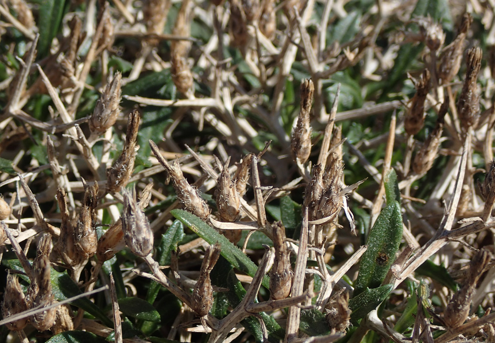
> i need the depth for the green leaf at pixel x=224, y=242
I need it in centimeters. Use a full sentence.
The camera sees the green leaf at pixel x=224, y=242 at a depth of 10.8 cm.
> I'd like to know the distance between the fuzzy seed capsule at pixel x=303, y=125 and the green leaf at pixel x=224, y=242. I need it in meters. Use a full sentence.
A string stretched from the fuzzy seed capsule at pixel x=303, y=125 to the green leaf at pixel x=224, y=242 would measure 0.023 m.
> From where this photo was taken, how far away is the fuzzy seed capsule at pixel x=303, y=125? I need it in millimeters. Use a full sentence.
The depth of the fuzzy seed capsule at pixel x=303, y=125 is 114 mm.
